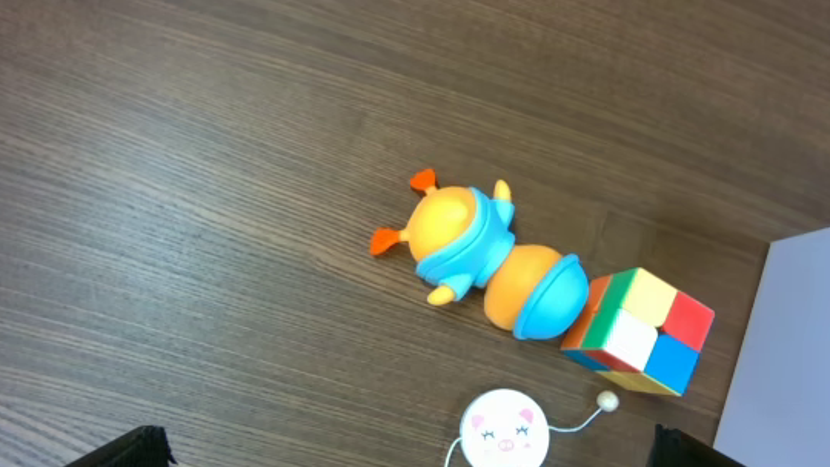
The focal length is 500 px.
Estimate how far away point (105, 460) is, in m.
0.08
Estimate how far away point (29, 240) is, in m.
0.27
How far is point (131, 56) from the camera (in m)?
0.29
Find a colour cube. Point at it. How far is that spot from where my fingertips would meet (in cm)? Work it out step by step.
Where the fingertips would meet: pixel (406, 451), depth ≈ 9.5 cm
Colour cube: pixel (634, 340), depth ≈ 25.3 cm
Forward = object depth - fingertip depth = 25.3 - 9.5 = 15.8 cm
Right of the fingertips ≈ 11.4 cm
Down from the fingertips ≈ 0.0 cm
Distance = √(forward² + right² + down²) = √(15.8² + 11.4² + 0.0²) = 19.5 cm
